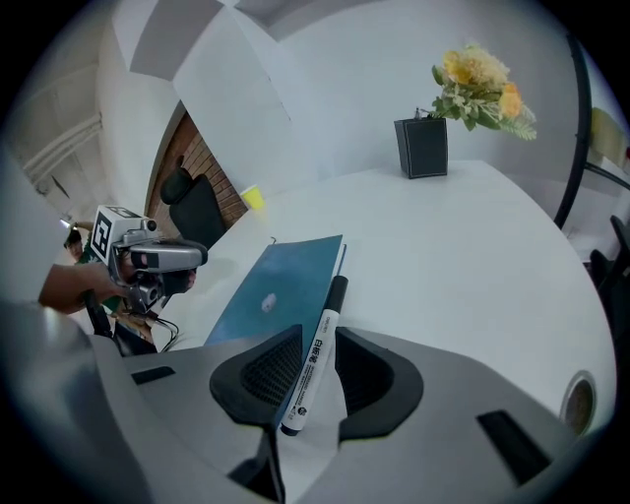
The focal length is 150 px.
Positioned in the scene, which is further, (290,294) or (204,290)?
(204,290)

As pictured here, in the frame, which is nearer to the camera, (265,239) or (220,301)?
(220,301)

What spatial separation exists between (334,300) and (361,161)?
58.0cm

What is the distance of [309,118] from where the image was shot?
1.416ft

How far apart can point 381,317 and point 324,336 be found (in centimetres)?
5.3

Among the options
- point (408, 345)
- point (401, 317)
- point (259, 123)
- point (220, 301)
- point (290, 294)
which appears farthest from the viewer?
point (259, 123)

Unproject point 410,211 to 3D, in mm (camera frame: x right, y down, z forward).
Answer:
(143, -65, 201)

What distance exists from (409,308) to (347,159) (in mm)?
595

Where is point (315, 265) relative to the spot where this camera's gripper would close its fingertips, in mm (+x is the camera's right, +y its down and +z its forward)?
(5, -38, 72)

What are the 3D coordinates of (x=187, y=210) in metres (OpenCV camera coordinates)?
(-0.684, -0.228, 0.620)

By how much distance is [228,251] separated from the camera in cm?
35.0

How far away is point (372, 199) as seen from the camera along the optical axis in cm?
26.4

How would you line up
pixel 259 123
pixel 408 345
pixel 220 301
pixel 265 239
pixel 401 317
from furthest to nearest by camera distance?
pixel 259 123 > pixel 265 239 > pixel 220 301 > pixel 401 317 > pixel 408 345

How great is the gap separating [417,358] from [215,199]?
2.515 feet

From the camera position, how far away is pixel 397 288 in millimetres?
133

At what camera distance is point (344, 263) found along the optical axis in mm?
182

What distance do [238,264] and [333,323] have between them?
237 millimetres

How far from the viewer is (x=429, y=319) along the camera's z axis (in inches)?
4.00

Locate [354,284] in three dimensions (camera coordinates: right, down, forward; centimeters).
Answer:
(4.0, 3.4, 15.5)

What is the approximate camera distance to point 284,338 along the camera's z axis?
86mm

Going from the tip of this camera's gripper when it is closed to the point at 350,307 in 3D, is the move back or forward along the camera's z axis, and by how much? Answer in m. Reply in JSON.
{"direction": "forward", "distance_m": 0.032}

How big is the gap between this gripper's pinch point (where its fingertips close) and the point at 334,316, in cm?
3.3

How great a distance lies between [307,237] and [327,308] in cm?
14.3

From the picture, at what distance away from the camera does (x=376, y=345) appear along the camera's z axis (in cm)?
7.4

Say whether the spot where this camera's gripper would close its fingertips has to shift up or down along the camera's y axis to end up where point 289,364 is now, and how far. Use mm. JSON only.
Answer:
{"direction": "down", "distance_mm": 21}

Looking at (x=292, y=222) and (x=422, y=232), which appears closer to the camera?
(x=422, y=232)

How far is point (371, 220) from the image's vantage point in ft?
0.73
